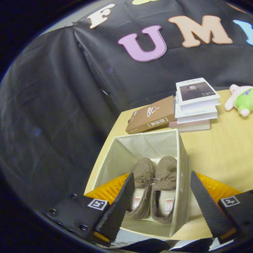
the table at column 252, row 151 camera range - 0.19 meters
the brown book at column 150, row 116 to the point at column 150, row 185 depth separation - 0.24 meters
viewer distance to the point at column 146, row 50 - 0.63 meters
camera-to-point at column 229, row 93 distance - 0.41 meters
camera-to-point at column 215, row 108 distance - 0.32 meters
